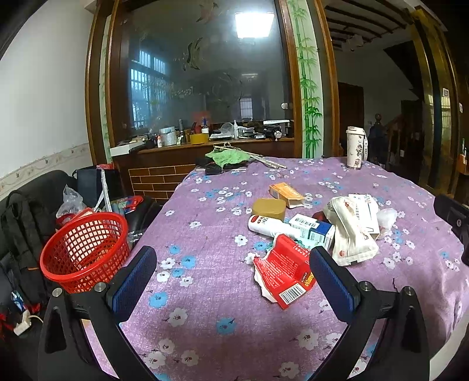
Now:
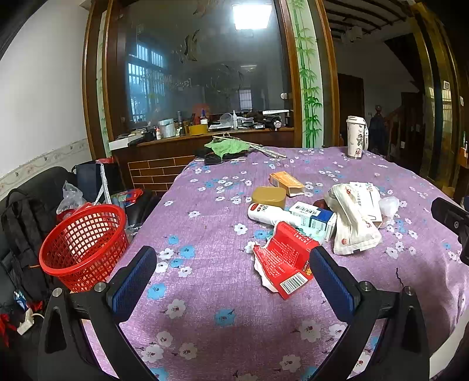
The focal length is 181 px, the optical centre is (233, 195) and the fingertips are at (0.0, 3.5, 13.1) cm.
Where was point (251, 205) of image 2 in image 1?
[252, 217]
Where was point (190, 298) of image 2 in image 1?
[191, 307]
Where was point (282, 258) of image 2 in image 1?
[282, 270]
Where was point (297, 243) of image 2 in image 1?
[296, 255]
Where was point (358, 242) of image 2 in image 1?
[356, 253]
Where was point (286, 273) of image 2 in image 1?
[285, 284]
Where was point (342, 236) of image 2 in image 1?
[340, 248]
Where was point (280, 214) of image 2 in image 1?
[280, 226]
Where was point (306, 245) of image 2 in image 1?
[305, 257]
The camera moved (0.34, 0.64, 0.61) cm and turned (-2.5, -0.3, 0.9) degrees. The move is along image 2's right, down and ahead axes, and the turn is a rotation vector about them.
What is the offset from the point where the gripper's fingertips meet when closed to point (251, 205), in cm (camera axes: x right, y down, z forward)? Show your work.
Same point in image 1: (252, 217)
Lens distortion: small
Without the rotation = (252, 217) rotated by (2.5, 0.3, -0.9) degrees = (253, 209)
Disparity in y = 209 - 205 = 4 px, too small to triangulate
Depth ~ 31.1 cm
Right of the camera = (x - centre x) * depth / focal length = (251 - 233) * 31.1 / 181 = 3.1 cm
Down from the camera = (y - centre y) * depth / focal length = (205 - 195) * 31.1 / 181 = 1.7 cm
Offset = (right, down, depth) - fingertips = (3.1, 1.7, 31.1) - (0.0, 3.5, 13.1) = (3.1, -1.8, 18.0) cm
Would closing now pinch that exact spot? no
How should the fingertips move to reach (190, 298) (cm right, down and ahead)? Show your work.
Same point in image 1: (191, 307)
Lens distortion: too large to triangulate
Depth ~ 17.8 cm
Right of the camera ~ -4.9 cm
Down from the camera ~ 11.8 cm
Offset = (right, down, depth) - fingertips = (-4.9, 11.8, 17.8) - (0.0, 3.5, 13.1) = (-4.9, 8.3, 4.7) cm
Would closing now pinch that exact spot? no
